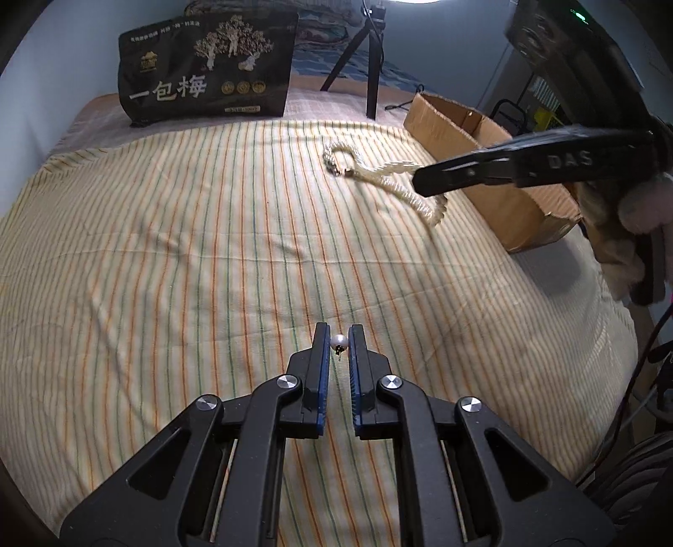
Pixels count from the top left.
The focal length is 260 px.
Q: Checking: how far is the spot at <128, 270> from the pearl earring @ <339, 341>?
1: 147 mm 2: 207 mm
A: 1
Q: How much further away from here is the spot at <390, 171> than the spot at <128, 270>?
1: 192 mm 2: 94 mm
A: 2
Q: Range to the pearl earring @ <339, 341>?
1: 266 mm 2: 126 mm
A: 2
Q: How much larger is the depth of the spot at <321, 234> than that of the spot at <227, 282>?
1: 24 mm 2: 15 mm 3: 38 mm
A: 3
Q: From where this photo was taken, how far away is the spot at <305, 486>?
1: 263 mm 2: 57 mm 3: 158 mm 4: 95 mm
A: 4
